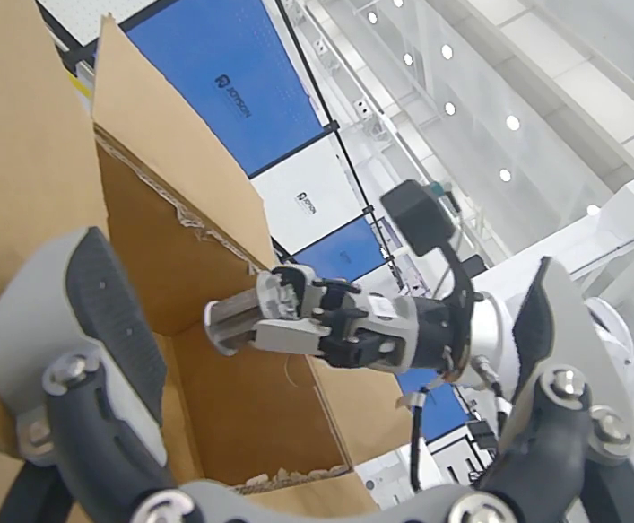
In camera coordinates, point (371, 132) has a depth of 8.8 metres.
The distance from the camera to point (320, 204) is 4.0 metres.
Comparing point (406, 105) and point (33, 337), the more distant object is point (406, 105).
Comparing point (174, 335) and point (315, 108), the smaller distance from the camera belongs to point (174, 335).
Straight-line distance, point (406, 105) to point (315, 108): 6.4 metres.
